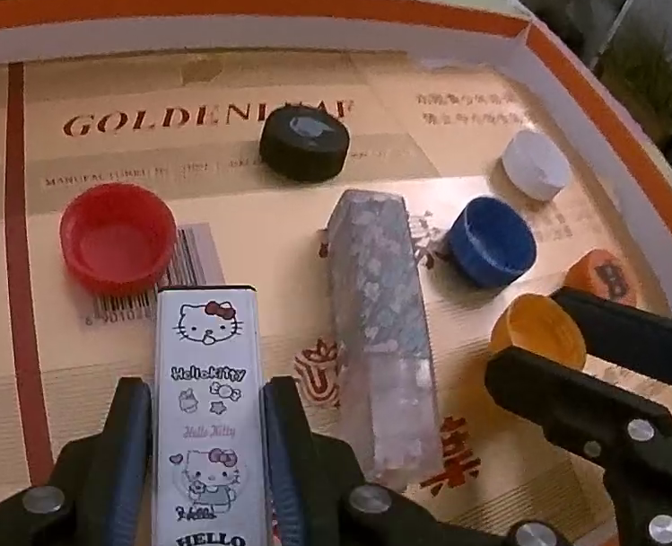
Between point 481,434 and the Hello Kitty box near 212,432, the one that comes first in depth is the Hello Kitty box near 212,432.
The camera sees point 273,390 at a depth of 0.116 metres.
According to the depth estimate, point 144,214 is 0.137 metres from the camera.
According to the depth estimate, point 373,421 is 0.124 metres from the camera.
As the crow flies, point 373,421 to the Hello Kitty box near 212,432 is 0.037 metres.
